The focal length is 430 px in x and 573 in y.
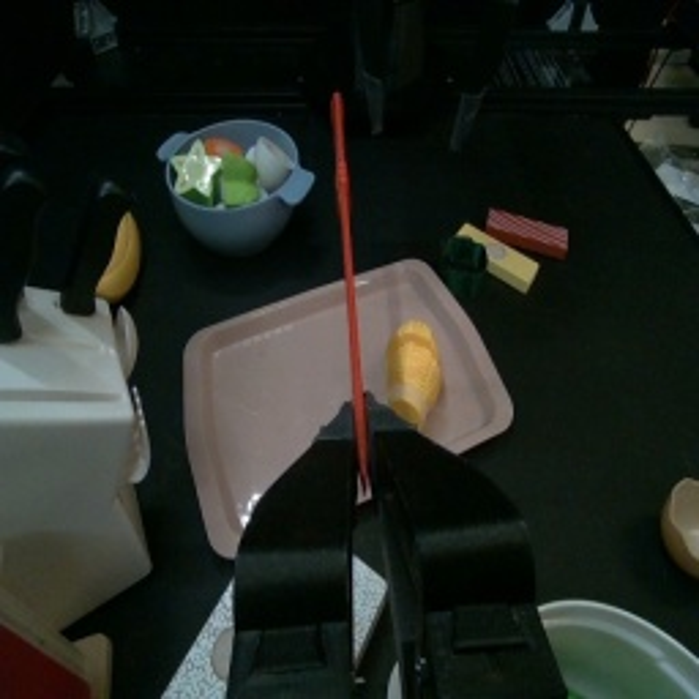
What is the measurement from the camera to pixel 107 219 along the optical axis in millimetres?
178

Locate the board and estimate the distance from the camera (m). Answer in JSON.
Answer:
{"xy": [274, 410], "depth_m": 0.286}

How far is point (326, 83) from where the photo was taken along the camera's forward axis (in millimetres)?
478

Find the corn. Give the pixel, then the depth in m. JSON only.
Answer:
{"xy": [413, 367], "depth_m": 0.268}

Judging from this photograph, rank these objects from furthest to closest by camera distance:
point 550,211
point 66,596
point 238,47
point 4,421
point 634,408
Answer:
point 238,47, point 550,211, point 634,408, point 66,596, point 4,421

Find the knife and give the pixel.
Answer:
(350,274)

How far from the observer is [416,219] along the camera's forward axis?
0.393 m

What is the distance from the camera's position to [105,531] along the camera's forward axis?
0.198 meters

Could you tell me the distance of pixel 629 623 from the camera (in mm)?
155

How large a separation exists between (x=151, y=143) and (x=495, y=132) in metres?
0.376

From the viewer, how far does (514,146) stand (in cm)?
45.7

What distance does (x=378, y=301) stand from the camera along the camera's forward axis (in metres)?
0.337

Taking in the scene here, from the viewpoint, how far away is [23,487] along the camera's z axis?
6.41 inches

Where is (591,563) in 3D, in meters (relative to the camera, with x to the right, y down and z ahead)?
(0.135, 0.089, 0.238)

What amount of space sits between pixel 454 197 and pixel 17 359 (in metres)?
0.355

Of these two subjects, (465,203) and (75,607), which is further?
(465,203)

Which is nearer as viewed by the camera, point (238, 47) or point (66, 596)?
point (66, 596)

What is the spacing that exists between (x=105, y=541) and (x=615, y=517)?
0.278 metres

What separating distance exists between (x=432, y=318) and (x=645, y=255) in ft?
0.667

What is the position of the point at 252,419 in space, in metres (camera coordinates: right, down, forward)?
(-0.065, 0.033, 0.283)
